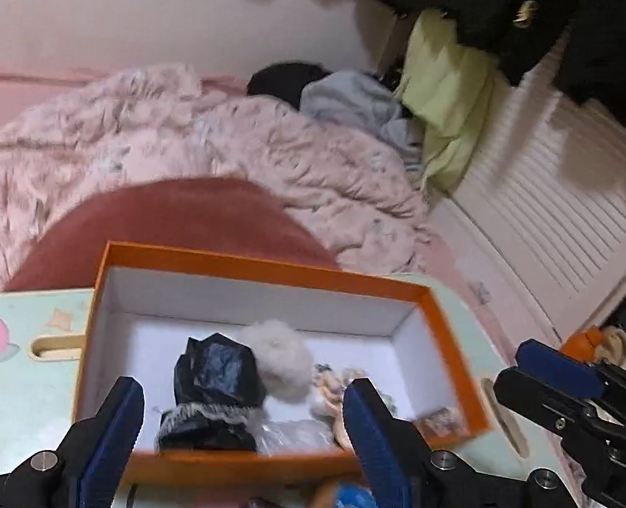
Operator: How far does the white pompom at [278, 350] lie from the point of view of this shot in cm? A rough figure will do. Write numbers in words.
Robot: Twenty-three centimetres.
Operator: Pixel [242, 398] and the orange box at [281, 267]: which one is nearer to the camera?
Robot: Pixel [242, 398].
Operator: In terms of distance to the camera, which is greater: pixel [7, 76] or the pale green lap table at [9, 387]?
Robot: Pixel [7, 76].
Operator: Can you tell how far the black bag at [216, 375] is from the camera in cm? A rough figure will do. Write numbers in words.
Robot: Eighteen centimetres.
